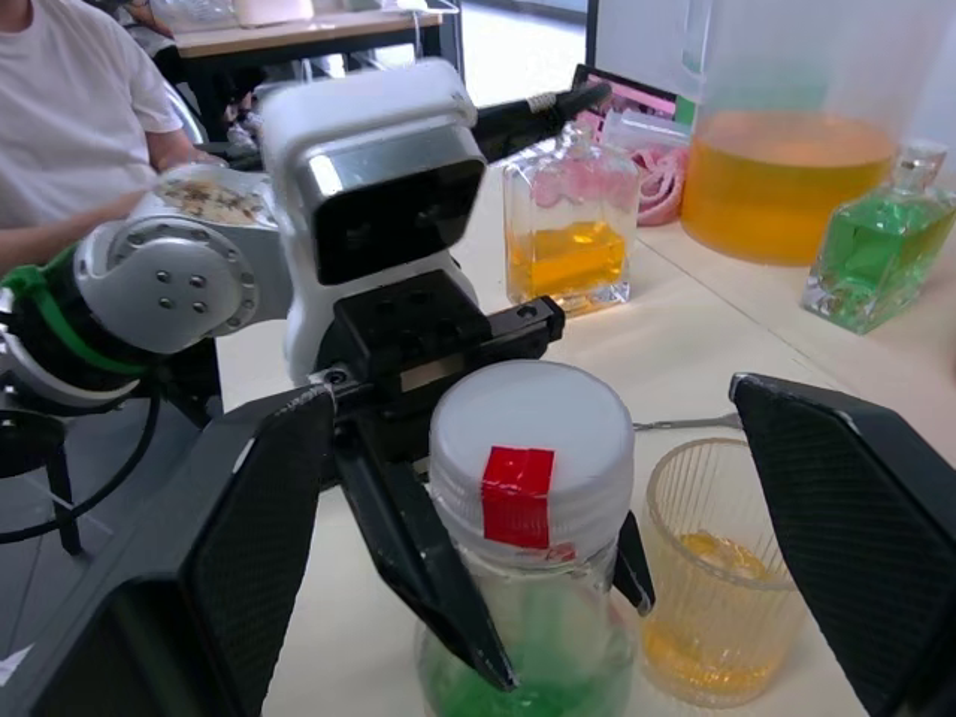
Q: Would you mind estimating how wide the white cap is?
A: 3.5 centimeters
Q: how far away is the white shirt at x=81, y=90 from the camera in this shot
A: 89.5 centimeters
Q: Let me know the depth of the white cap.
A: 10.8 centimeters
